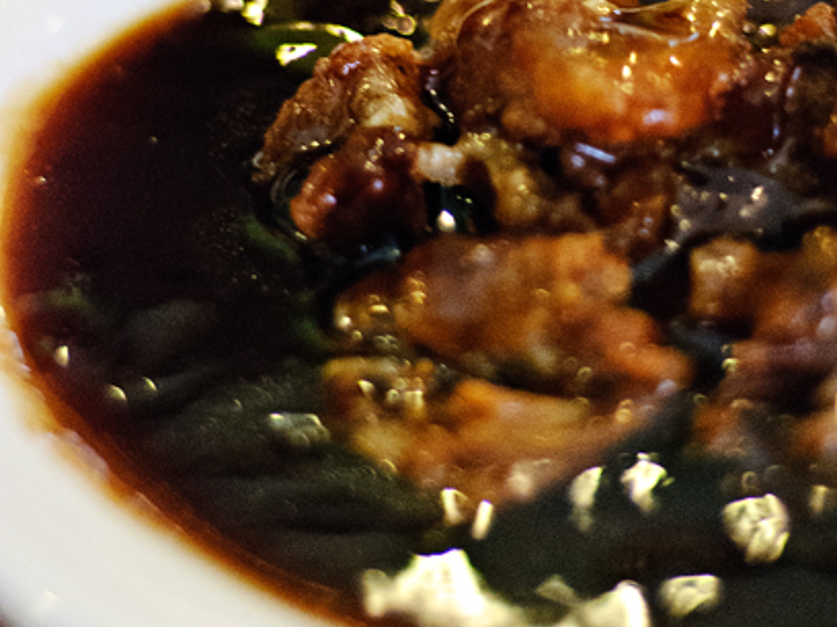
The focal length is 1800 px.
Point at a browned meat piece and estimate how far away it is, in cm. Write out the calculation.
Position in the image: (499, 349)
Opposite edges: (327, 382), (684, 357)
Span in pixels = sqrt((684 - 327)**2 + (382 - 357)**2) = 358 px
True span ~ 5.2 cm
Distance = focal length * true span / span in pixels = 1800 * 5.2 / 358 = 26.1 cm
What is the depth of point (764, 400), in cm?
25.7
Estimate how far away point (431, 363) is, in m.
0.265
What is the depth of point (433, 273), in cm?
27.1
